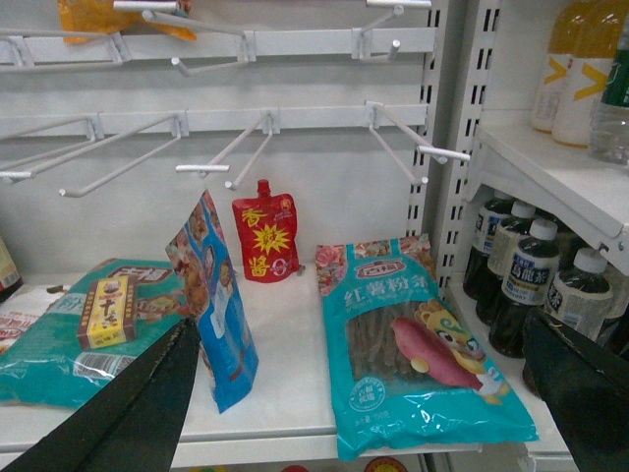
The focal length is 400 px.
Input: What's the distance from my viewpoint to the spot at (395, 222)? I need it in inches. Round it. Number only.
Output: 28
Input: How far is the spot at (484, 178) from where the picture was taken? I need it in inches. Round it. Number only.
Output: 23
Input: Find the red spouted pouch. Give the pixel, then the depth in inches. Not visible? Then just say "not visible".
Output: (266, 230), 25 inches
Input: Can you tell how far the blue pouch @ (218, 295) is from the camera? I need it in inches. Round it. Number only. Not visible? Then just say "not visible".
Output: 17
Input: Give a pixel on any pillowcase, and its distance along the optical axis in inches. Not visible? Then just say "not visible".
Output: not visible
